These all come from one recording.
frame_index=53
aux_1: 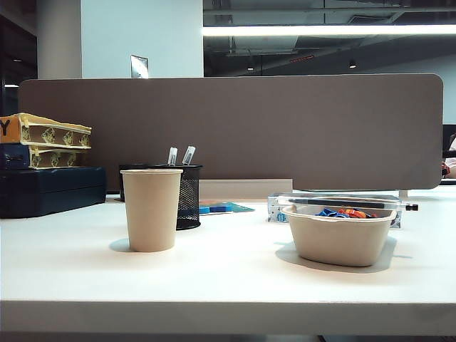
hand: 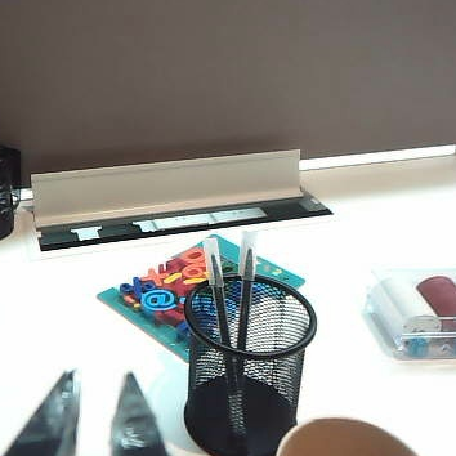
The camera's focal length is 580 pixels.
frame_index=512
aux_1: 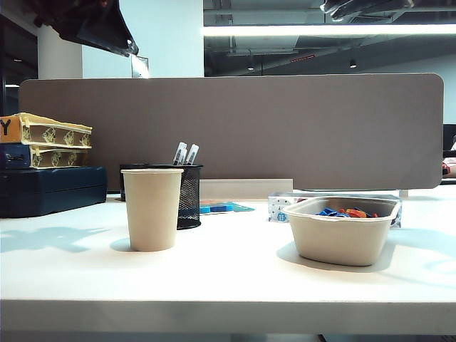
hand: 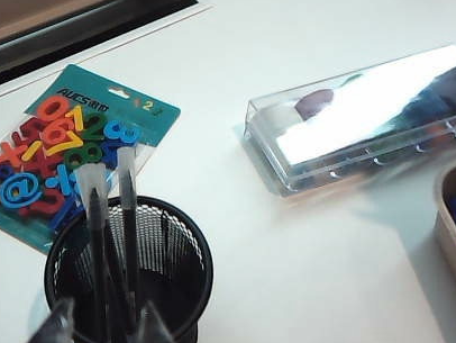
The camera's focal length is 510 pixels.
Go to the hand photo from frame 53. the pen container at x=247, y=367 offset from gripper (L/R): 6.5 cm to the right
